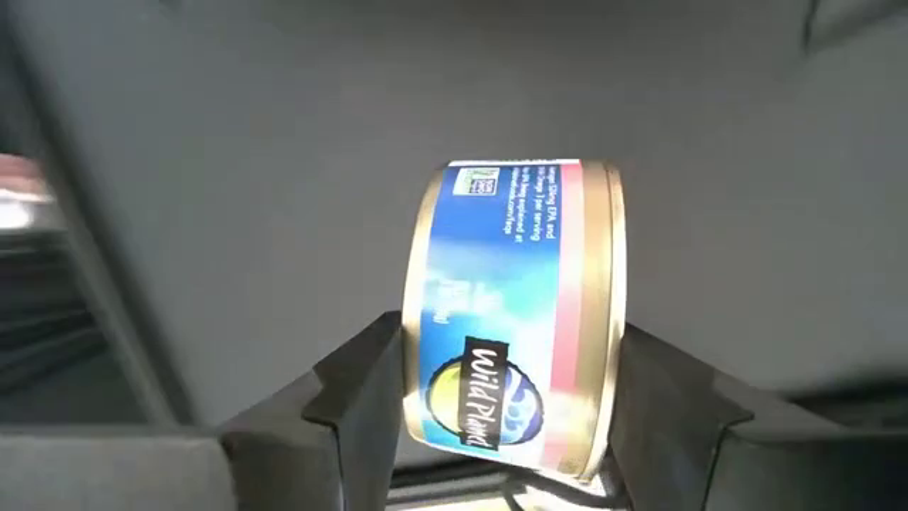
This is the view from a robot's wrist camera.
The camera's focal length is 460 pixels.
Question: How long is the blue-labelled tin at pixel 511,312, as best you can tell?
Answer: 0.068 metres

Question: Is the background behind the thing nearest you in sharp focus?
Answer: No, the background is blurry.

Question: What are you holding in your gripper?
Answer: a Wild Planet tin can

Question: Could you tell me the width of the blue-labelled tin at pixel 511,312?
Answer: 0.044 metres

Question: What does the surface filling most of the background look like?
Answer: a plain, dark grey surface

